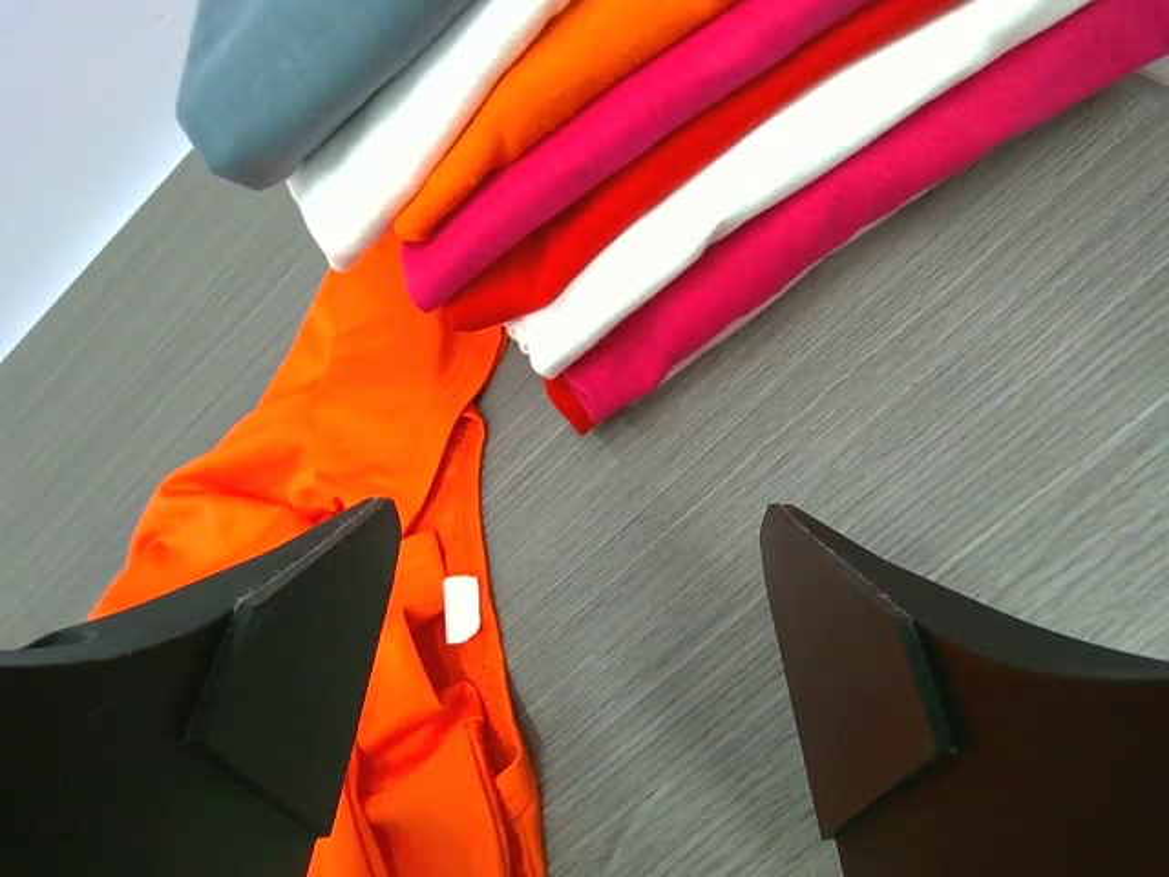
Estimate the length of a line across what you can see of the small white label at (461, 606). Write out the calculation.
True size ≈ 2.6 cm
Edges: (460, 575), (464, 641)
Size in pixels = √((464 − 460)² + (641 − 575)²) = 66 px
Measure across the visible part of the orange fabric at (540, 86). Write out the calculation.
True size ≈ 2.0 cm
Edges: (519, 59), (566, 120)
Size in pixels = √((566 − 519)² + (120 − 59)²) = 77 px
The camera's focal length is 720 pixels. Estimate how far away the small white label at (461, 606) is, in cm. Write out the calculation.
Depth = focal length × true size / size in pixels = 720 × 2.6 / 66 = 28.4 cm
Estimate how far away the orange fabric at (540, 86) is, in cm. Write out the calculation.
Depth = focal length × true size / size in pixels = 720 × 2.0 / 77 = 18.7 cm
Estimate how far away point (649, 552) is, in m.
0.260
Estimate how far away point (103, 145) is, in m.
0.514
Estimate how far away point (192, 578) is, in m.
0.346
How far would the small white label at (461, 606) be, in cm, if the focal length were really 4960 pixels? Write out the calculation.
Depth = focal length × true size / size in pixels = 4960 × 2.6 / 66 = 195.4 cm
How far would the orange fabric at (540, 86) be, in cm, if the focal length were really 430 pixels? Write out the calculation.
Depth = focal length × true size / size in pixels = 430 × 2.0 / 77 = 11.2 cm
